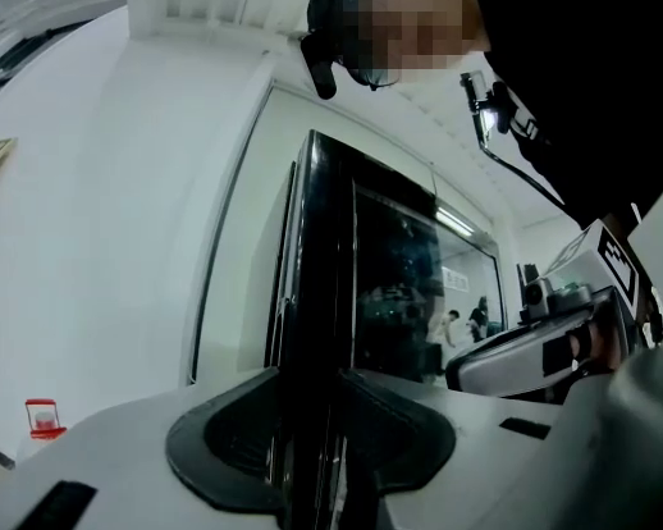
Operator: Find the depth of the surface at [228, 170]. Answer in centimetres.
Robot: That's 70.3 centimetres.
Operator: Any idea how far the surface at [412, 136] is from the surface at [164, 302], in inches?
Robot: About 93.6 inches.
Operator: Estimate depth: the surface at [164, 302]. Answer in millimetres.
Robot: It's roughly 448 millimetres from the lens.
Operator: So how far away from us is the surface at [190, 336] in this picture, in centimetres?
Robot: Its depth is about 50.0 centimetres.
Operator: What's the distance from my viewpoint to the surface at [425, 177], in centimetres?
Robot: Around 191.9 centimetres.
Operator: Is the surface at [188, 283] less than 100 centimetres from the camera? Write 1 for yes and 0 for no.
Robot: 1
